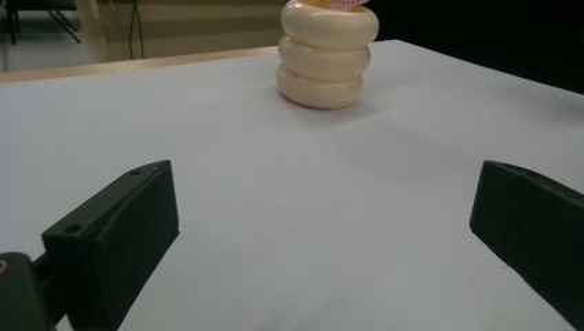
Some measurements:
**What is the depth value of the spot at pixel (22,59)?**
Depth: 2.128 m.

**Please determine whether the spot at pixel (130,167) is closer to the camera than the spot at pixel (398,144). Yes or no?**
Yes.

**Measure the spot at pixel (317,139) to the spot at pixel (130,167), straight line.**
roughly 0.158 m

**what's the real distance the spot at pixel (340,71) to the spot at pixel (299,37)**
Around 0.053 m.

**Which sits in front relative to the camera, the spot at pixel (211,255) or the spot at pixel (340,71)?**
That would be the spot at pixel (211,255).

